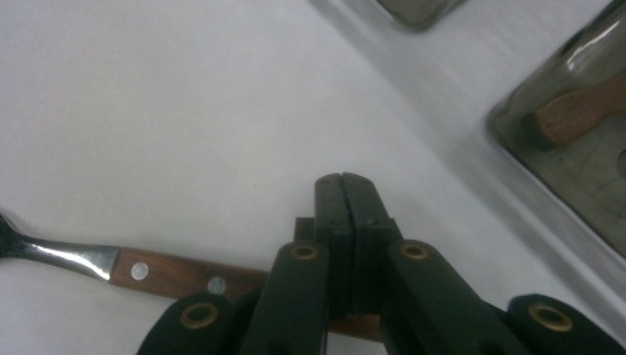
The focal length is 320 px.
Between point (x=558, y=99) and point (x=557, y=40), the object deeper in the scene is point (x=557, y=40).
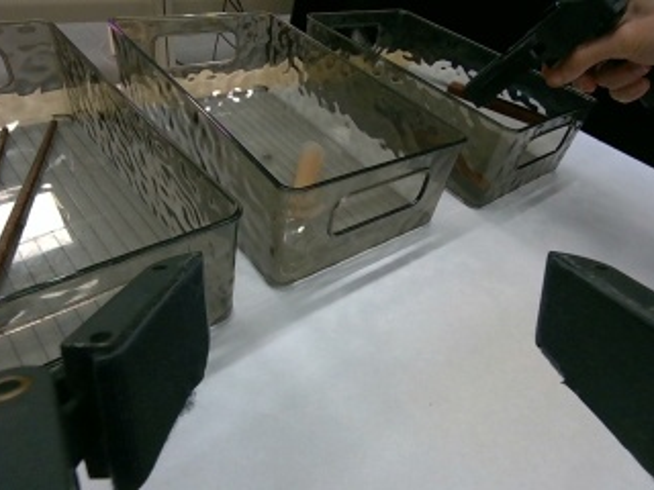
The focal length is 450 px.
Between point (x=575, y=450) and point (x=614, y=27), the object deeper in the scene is point (x=614, y=27).
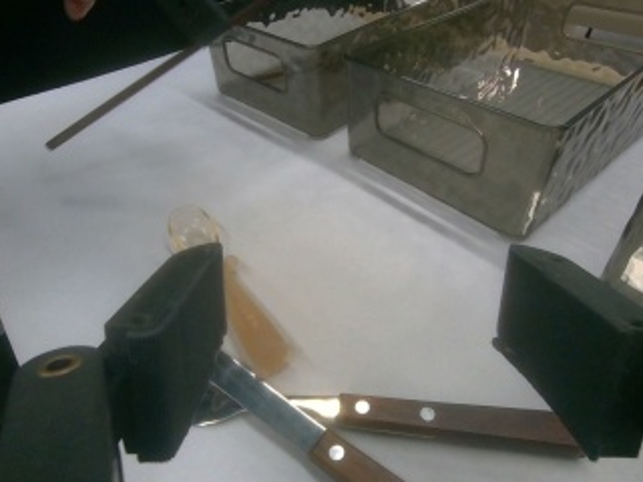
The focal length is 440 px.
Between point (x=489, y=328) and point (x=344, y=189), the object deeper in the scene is point (x=344, y=189).
